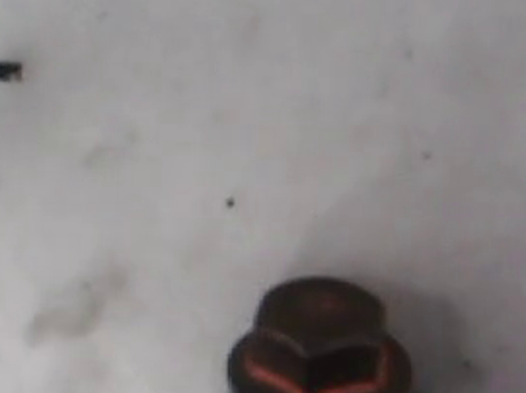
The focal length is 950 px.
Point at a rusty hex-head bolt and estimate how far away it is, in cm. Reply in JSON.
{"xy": [320, 364], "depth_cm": 10.3}
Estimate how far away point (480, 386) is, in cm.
11.6
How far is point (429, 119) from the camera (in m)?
0.106
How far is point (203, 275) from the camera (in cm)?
11.7
